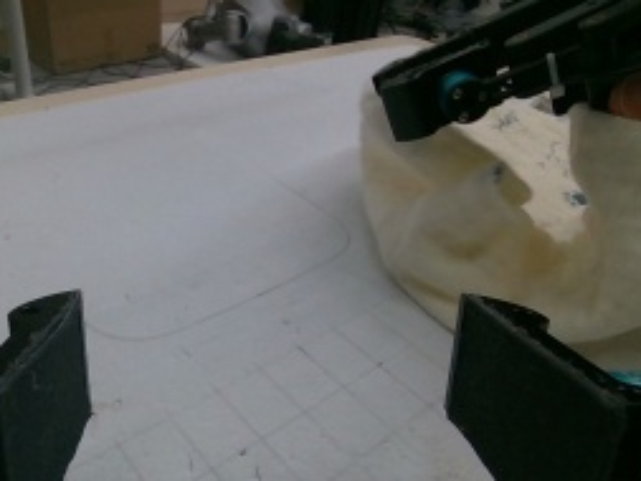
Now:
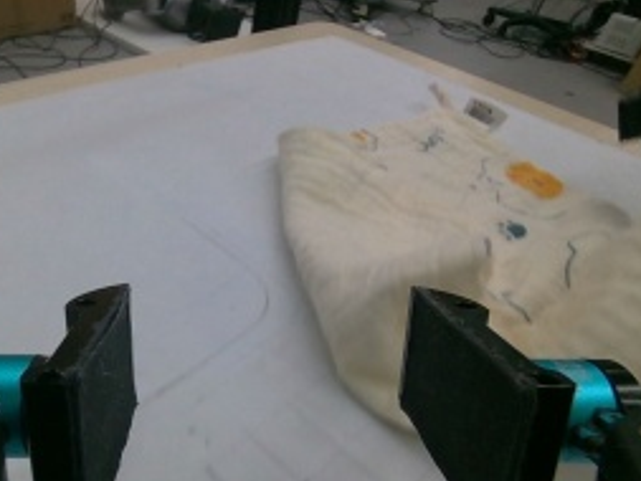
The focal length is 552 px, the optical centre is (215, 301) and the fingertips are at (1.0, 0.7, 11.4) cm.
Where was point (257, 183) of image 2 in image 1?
[342, 155]
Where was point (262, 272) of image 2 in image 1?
[344, 219]
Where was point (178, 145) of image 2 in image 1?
[271, 127]
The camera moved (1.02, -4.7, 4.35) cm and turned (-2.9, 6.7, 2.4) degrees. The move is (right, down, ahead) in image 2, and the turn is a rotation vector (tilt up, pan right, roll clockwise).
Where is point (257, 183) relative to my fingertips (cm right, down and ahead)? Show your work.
Match in image 1: (342, 155)
Lens distortion: small
Without the rotation = (342, 155) rotated by (2.9, -6.7, -2.4) degrees = (270, 124)
Disparity in y = 124 - 183 = -59 px
Pixels from centre = 124 - 301 = -177 px
Depth = (focal length * move down - pixels from centre * move ahead) / disparity = (552 * (-4.7) - (-177) * 4.35) / (-59) = (-2594.4 - (-769.95)) / (-59) = -1824.45 / (-59) = 30.9 cm
Right of the camera = (x - centre x) * depth / focal length = (257 - 215) * 30.9 / 552 = 2.4 cm
Down from the camera = (y - centre y) * depth / focal length = (183 - 301) * 30.9 / 552 = -6.6 cm
From the fingertips = (right, down, depth) - fingertips = (2.4, -6.6, 30.9) - (1.0, 0.7, 11.4) = (1.4, -7.3, 19.5) cm
If I closed now, would that point be between the fingertips? no
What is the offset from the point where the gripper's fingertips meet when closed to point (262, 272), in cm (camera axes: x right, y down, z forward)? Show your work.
Match in image 1: (344, 219)
Lens distortion: small
Without the rotation = (344, 219) rotated by (2.9, -6.7, -2.4) degrees = (274, 188)
Disparity in y = 188 - 272 = -84 px
Pixels from centre = 188 - 301 = -113 px
Depth = (focal length * move down - pixels from centre * move ahead) / disparity = (552 * (-4.7) - (-113) * 4.35) / (-84) = (-2594.4 - (-491.55)) / (-84) = -2102.85 / (-84) = 25.0 cm
Right of the camera = (x - centre x) * depth / focal length = (262 - 215) * 25.0 / 552 = 2.1 cm
Down from the camera = (y - centre y) * depth / focal length = (272 - 301) * 25.0 / 552 = -1.3 cm
From the fingertips = (right, down, depth) - fingertips = (2.1, -1.3, 25.0) - (1.0, 0.7, 11.4) = (1.1, -2.0, 13.6) cm
If I closed now, would that point be between the fingertips? no
